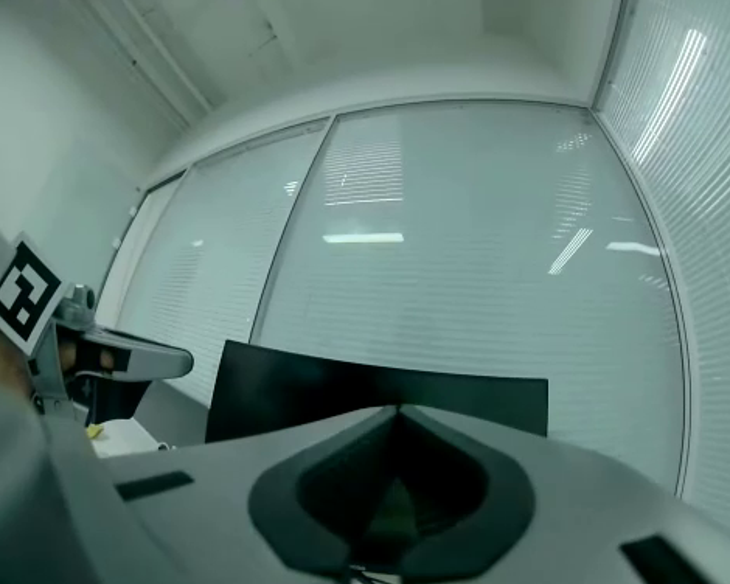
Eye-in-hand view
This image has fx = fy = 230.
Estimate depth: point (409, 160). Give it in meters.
Looks like 0.786m.
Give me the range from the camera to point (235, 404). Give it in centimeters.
It's 39.4cm away.
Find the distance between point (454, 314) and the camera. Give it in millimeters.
It's about 544mm away.
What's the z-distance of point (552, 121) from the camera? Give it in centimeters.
Looks like 66.2cm.
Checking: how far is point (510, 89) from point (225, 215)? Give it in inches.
59.4in or so.
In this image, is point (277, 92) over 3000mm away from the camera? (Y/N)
N.
